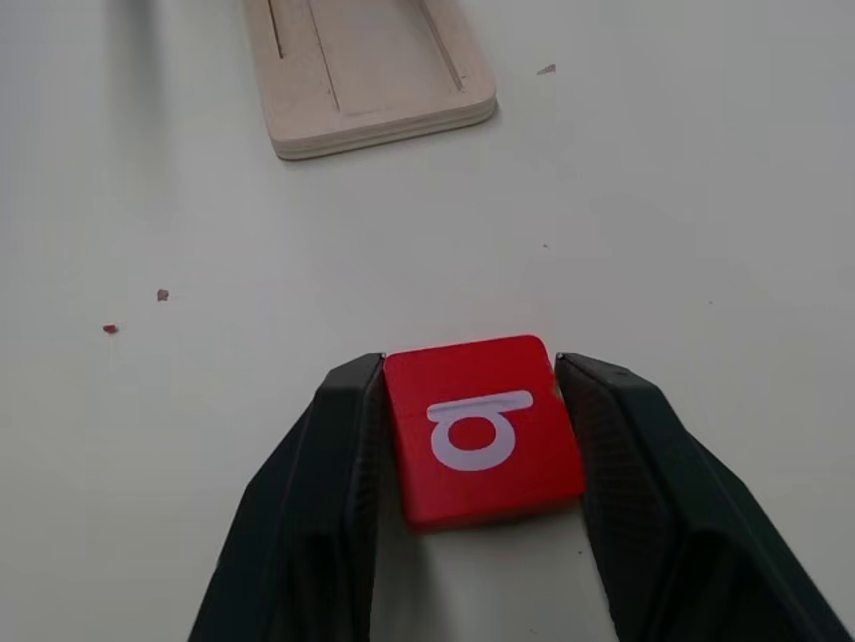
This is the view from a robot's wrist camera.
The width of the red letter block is 3.0 centimeters.
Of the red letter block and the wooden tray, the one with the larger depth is the wooden tray.
